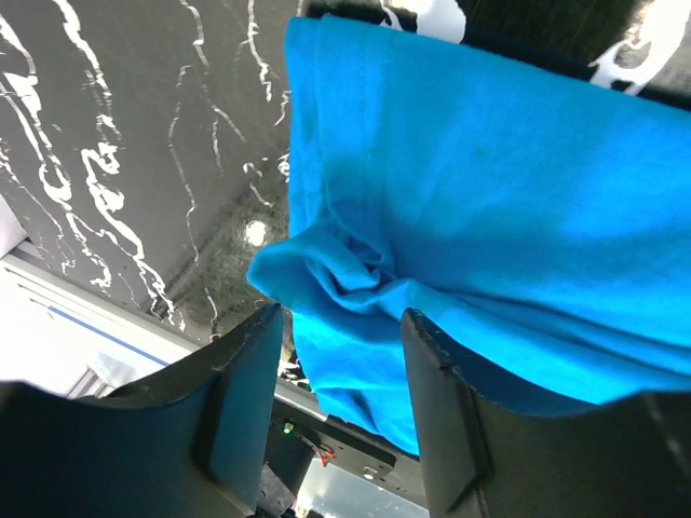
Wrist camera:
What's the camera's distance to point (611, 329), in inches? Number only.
5.6
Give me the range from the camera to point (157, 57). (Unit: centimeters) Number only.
15.0
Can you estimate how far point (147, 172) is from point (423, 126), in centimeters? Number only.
14.4
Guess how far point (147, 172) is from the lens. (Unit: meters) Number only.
0.203
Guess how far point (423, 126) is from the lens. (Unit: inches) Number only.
4.8
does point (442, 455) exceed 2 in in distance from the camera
Yes.
